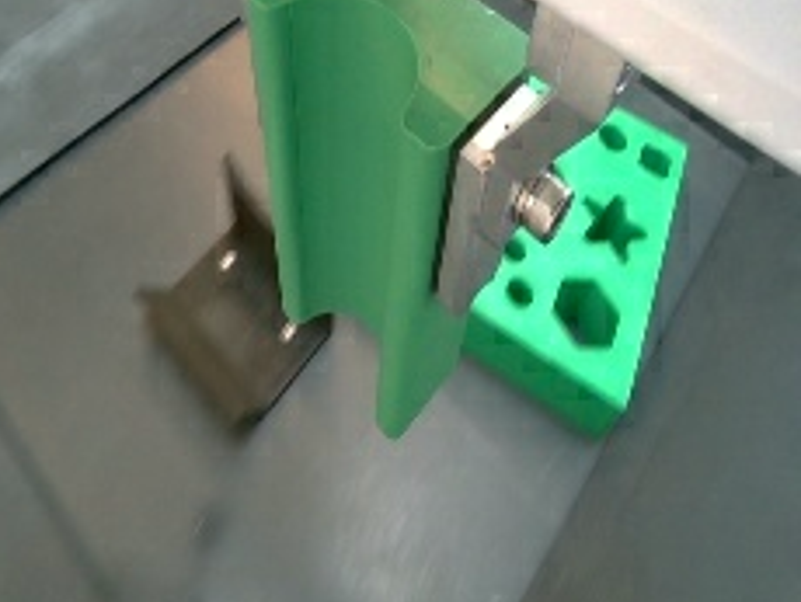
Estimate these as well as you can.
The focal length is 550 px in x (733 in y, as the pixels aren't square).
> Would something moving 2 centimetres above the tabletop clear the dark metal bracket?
No.
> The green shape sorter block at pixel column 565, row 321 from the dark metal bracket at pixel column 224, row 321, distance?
29.2 centimetres.
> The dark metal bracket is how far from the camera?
45.2 centimetres.
